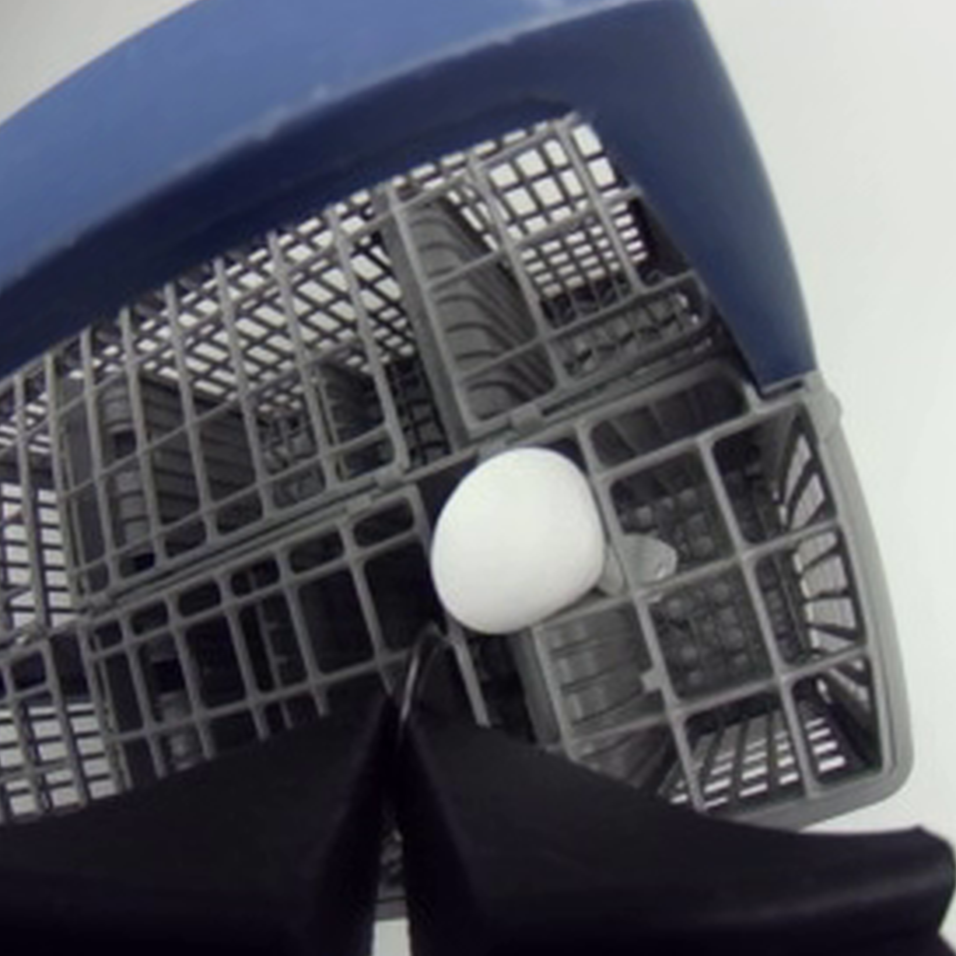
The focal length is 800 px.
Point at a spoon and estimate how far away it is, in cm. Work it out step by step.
Position in the image: (516, 544)
Endpoints: (516, 451), (568, 603)
Apparent size = √((568 - 516)² + (603 - 451)²) = 161 px
Actual size ≈ 2.2 cm
Distance from the camera = focal length · actual size / apparent size = 800 · 2.2 / 161 = 10.9 cm
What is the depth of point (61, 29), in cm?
42.7
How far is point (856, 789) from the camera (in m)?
0.10
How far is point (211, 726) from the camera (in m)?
0.15
